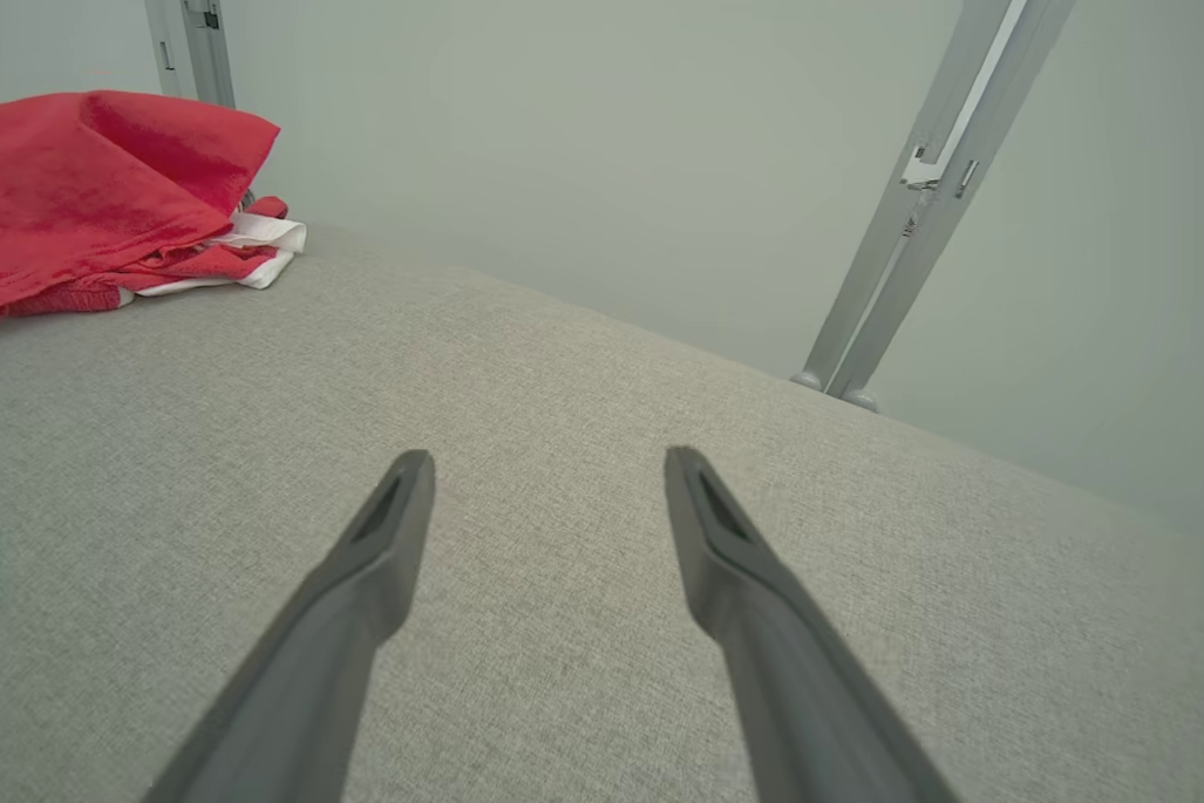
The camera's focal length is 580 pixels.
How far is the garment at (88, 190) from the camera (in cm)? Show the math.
Physical span ≈ 14.2 cm
Edges: (72, 94), (108, 309)
Apparent span = sqrt((108 - 72)^2 + (309 - 94)^2) = 218 px
Depth = focal length * physical span / apparent span = 580 * 14.2 / 218 = 37.8 cm
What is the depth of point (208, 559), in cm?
25.0
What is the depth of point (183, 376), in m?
0.346
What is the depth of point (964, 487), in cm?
35.4
